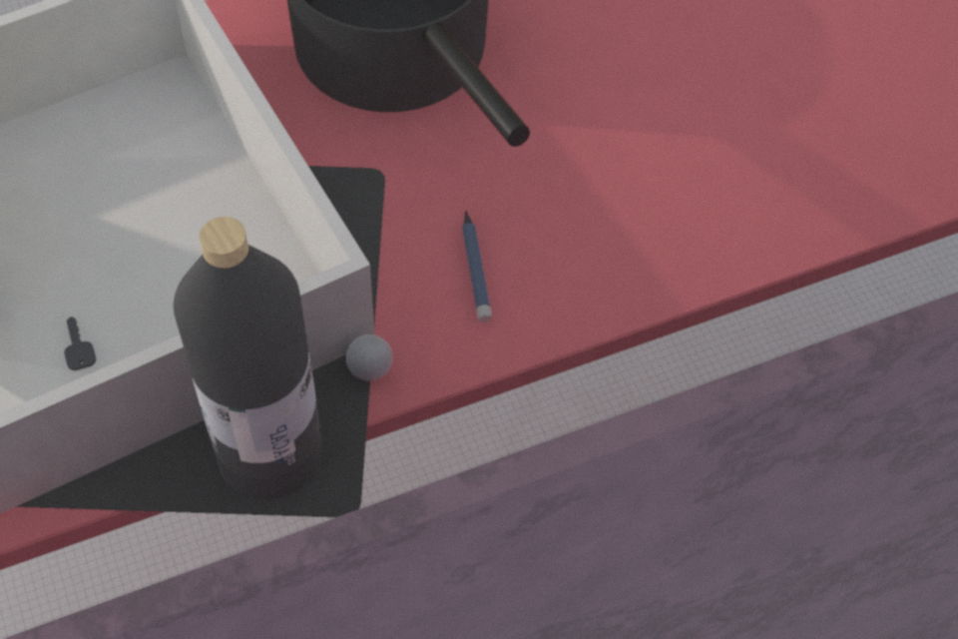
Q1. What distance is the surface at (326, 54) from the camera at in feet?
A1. Approx. 4.3 ft

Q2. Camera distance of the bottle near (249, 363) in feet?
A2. Approx. 3.2 ft

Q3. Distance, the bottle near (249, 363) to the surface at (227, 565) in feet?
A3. Approx. 0.8 ft

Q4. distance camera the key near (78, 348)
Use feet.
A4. Approx. 4.0 ft

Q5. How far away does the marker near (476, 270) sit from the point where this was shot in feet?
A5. Approx. 4.1 ft

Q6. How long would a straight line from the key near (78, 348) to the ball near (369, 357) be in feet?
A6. Approx. 0.8 ft

